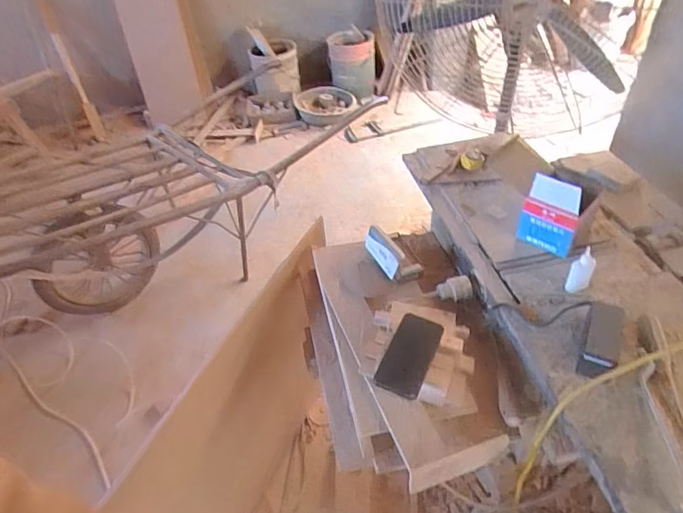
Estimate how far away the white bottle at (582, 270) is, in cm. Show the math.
Edge pixels: (589, 246), (573, 293)
Physical size ≈ 8.9 cm
Size in pixels = √((589 - 573)² + (293 - 246)²) = 50 px
Focal length ≈ 460 px
Depth = focal length × physical size / size in pixels = 460 × 8.9 / 50 = 81.9 cm
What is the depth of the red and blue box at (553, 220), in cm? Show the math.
Edge pixels: (564, 181), (541, 249)
Physical size ≈ 14.1 cm
Size in pixels = √((564 - 541)² + (249 - 181)²) = 72 px
Depth = focal length × physical size / size in pixels = 460 × 14.1 / 72 = 90.1 cm
